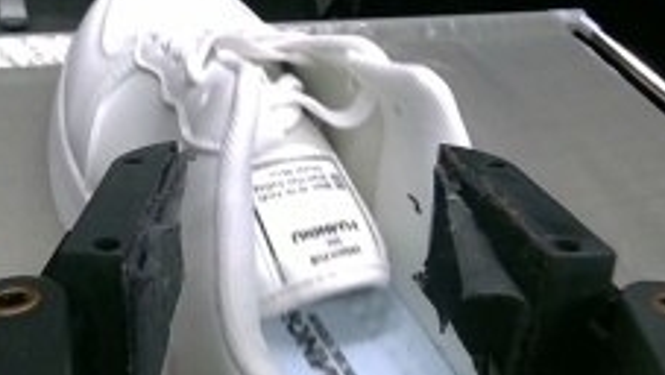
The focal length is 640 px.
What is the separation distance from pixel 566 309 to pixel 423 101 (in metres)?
0.105

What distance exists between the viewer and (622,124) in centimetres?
42.5

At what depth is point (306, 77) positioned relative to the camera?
205mm

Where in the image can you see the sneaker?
(174, 60)

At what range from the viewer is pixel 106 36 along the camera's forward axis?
0.225m

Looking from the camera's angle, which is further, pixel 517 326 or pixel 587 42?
pixel 587 42

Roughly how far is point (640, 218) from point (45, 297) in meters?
0.353

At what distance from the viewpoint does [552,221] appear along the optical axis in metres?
0.081

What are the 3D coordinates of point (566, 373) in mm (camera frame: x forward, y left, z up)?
(78, -27, -21)

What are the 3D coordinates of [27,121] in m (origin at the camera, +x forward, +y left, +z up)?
(0.256, 0.129, 0.028)

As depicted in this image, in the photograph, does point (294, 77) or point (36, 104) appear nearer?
point (294, 77)

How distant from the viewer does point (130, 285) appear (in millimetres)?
73

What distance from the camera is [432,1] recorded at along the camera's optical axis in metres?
1.663

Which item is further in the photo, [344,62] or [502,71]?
[502,71]

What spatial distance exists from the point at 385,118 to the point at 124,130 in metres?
0.085

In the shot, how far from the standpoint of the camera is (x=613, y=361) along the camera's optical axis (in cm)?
7.3

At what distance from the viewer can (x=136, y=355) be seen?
7.5 centimetres

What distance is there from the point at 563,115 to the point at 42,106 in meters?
0.306
